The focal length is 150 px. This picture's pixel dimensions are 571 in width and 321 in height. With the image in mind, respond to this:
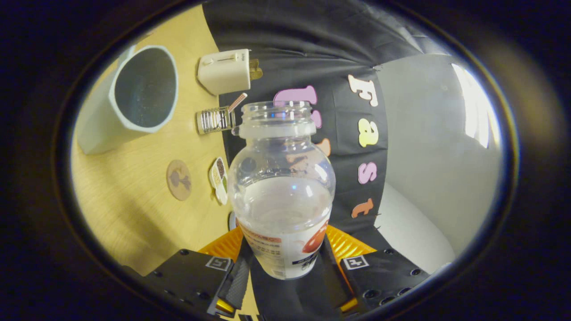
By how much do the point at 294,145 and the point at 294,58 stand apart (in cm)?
108.6

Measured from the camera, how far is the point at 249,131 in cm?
7.3

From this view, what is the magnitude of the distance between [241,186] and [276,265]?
0.081 m

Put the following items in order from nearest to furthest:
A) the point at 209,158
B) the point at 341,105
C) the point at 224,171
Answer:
the point at 209,158
the point at 224,171
the point at 341,105

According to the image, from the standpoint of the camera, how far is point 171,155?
186mm

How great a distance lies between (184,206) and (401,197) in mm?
2237

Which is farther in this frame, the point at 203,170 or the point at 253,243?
the point at 203,170

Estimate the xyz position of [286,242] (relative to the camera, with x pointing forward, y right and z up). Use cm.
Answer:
(7.5, -0.1, -5.2)

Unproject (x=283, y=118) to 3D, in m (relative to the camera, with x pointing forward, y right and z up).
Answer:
(0.070, -0.003, 0.027)

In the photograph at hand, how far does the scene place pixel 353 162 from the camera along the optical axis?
1.066 meters

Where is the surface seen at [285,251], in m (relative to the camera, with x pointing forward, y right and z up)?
(0.079, -0.002, -0.063)

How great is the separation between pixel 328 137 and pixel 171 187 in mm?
928

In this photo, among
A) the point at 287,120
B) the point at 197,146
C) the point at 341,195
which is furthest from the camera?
the point at 341,195

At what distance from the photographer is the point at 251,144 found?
0.254 feet

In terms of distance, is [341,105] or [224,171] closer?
[224,171]

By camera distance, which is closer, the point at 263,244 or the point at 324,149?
the point at 263,244

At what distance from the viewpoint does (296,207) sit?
7.2 centimetres

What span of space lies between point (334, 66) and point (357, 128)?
61.5 centimetres

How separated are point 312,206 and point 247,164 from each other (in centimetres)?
4.3

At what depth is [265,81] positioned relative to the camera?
73.9 centimetres

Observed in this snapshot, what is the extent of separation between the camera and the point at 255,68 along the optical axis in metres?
0.383

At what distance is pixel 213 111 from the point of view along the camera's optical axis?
12.31 inches

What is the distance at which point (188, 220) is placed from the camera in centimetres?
19.2
